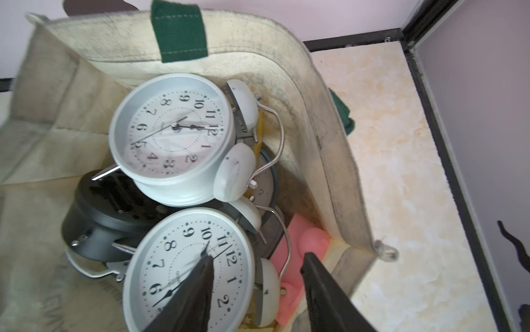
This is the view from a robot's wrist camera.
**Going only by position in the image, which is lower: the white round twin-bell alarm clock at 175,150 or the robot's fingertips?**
In the image, the robot's fingertips appear lower than the white round twin-bell alarm clock at 175,150.

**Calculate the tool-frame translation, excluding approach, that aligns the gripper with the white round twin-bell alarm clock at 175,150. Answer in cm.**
It's 6.5 centimetres to the left and 2.9 centimetres up in the gripper's frame.

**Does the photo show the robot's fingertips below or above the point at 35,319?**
The robot's fingertips appear above the point at 35,319 in the photo.

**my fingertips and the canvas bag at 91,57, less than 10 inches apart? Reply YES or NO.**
YES

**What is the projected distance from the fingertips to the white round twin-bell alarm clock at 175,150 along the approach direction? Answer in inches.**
Around 2.7 inches forward.

